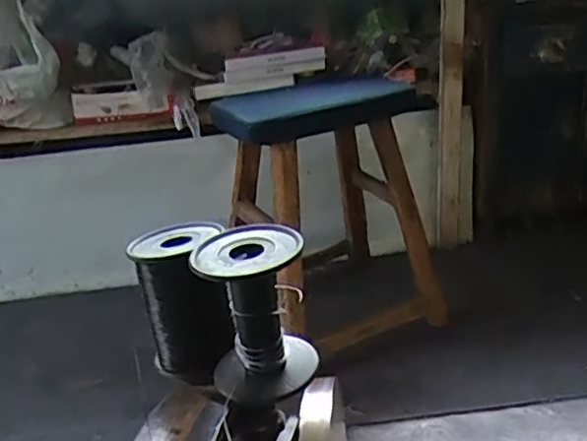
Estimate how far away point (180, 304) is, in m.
0.243
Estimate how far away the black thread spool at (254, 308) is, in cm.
23.1
